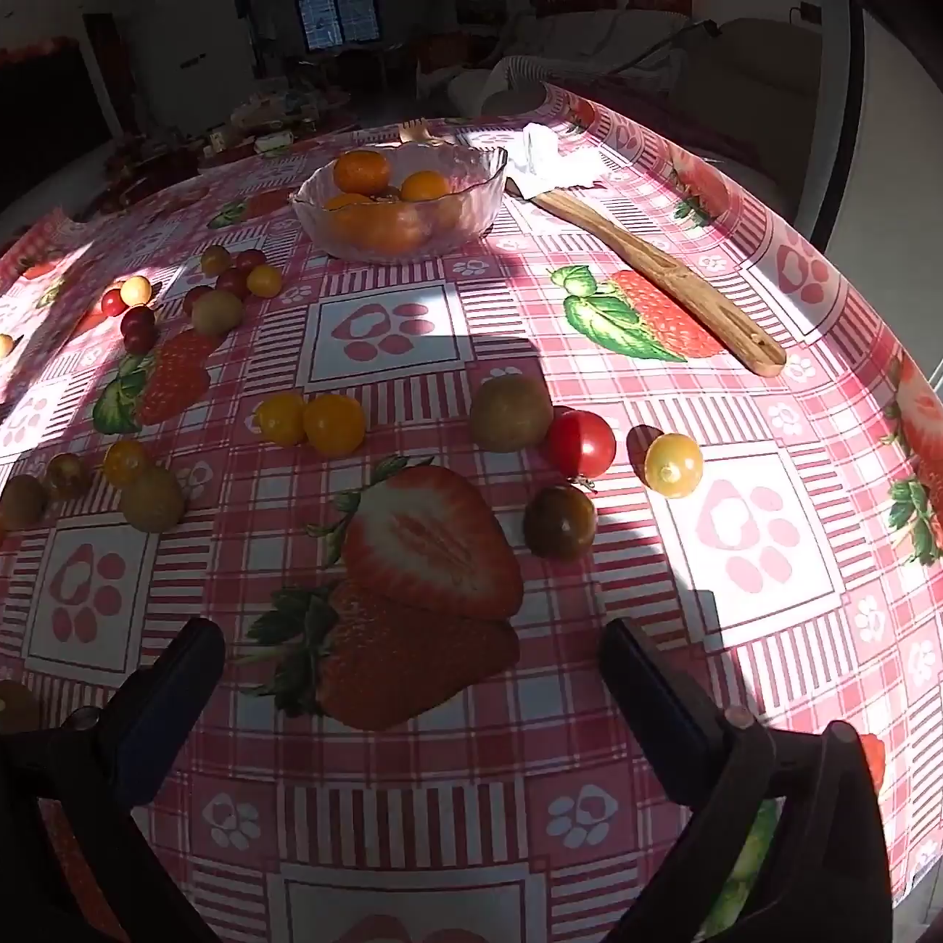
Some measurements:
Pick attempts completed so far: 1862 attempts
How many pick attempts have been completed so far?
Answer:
So far, 1862 attempts have been completed.
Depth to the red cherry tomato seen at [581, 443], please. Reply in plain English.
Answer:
About 12.7cm from the camera.
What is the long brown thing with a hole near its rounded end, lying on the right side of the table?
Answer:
It looks like the wooden handle of a kitchen utensil, such as a spatula.
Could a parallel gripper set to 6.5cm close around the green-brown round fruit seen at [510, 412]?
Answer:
yes
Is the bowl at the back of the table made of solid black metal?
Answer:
No, the bowl is see-through, with a wavy rim.
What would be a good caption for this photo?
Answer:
A gripper reaches over a table scattered with small, colourful tomatoes.
